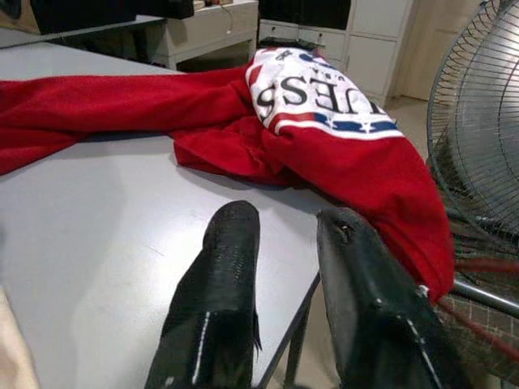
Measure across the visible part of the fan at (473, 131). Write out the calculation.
Physical size ≈ 33.6 cm
Edges: (473, 19), (473, 224)
Size in pixels = 224 − 19 = 205 px
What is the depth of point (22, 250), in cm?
22.0
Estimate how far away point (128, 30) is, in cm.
89.9
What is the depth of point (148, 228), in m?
0.24
